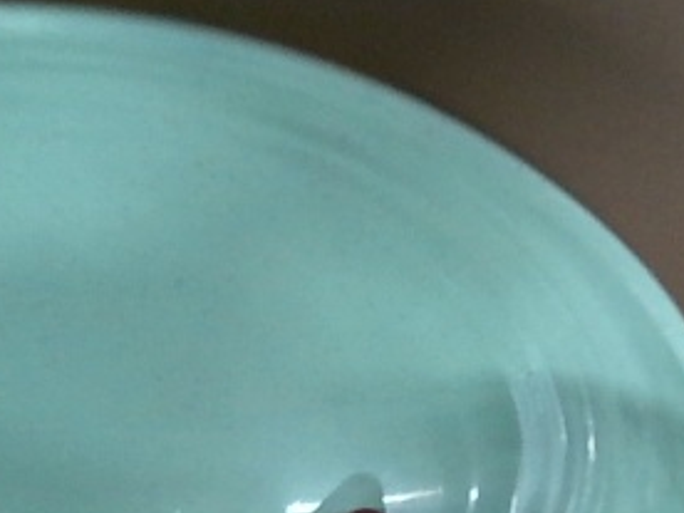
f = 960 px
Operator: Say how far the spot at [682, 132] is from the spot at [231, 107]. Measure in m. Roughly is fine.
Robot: 0.06
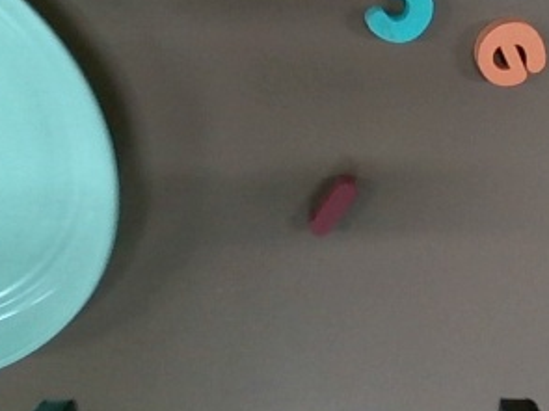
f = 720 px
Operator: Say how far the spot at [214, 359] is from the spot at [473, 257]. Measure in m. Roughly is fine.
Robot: 0.13
